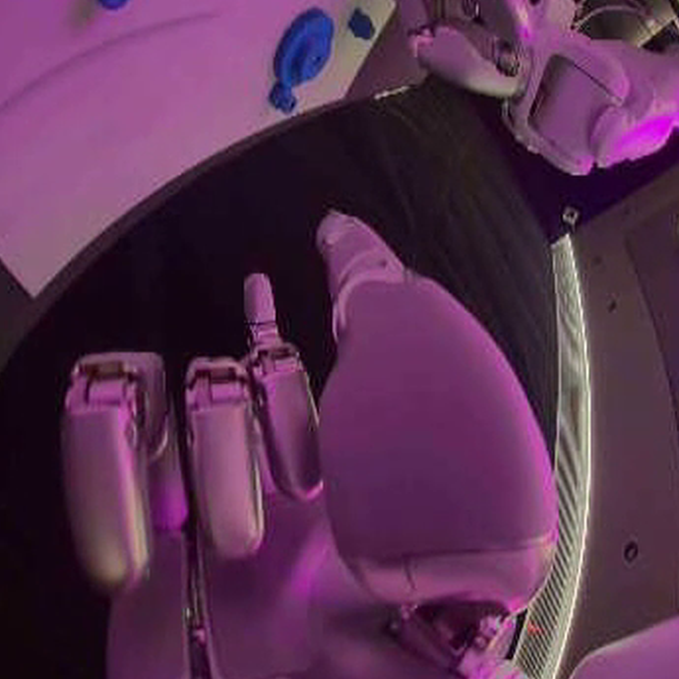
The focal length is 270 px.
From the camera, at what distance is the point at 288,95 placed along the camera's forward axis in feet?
0.649

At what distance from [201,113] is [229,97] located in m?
0.026

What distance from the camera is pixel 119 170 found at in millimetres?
120

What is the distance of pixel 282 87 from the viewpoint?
19.2 cm

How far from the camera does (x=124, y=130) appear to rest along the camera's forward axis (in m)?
0.104

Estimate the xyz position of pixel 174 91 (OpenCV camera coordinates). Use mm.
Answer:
(-100, -122, 115)

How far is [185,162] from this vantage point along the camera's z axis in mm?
177

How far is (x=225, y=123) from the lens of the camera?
18.2 centimetres

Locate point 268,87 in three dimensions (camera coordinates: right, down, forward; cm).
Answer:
(-6.2, -17.8, 18.9)

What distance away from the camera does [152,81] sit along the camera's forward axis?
97 millimetres

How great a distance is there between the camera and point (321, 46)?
17.0cm

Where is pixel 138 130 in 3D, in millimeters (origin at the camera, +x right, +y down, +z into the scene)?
(-122, -102, 114)

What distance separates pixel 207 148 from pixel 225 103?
38 mm

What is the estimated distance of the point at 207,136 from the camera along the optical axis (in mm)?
176
